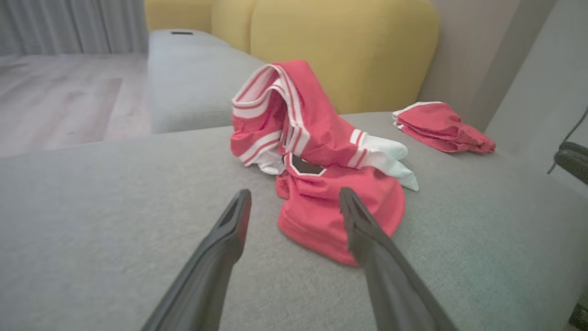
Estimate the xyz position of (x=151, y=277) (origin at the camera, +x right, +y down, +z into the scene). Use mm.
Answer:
(-112, 80, 172)

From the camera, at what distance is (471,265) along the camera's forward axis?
226 mm

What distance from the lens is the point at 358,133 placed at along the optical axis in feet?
1.000

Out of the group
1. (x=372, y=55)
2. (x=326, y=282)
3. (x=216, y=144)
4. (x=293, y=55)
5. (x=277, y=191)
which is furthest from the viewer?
(x=293, y=55)

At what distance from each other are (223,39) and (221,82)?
5.469 feet

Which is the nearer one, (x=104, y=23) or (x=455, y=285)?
(x=455, y=285)

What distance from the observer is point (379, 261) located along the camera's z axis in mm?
67

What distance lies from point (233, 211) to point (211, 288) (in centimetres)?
3.3

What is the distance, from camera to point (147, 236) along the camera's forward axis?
0.656ft

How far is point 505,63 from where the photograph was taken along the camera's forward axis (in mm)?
693

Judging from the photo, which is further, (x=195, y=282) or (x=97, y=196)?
(x=97, y=196)

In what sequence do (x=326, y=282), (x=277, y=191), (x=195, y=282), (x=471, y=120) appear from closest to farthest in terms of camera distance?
(x=195, y=282), (x=326, y=282), (x=277, y=191), (x=471, y=120)

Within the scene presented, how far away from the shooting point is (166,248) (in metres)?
0.193

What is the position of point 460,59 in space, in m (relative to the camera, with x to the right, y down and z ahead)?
(0.554, -0.387, 0.724)

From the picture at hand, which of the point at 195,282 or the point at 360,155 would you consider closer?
the point at 195,282

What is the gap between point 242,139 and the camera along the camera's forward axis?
0.898ft

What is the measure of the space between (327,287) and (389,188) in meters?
0.119

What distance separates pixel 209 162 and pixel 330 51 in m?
0.724

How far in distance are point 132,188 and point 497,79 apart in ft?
3.447

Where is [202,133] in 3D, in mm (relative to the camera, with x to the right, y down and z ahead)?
(-156, -71, 382)

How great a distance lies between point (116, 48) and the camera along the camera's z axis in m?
2.812

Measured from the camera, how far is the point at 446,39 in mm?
746

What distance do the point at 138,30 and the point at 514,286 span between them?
3996 mm
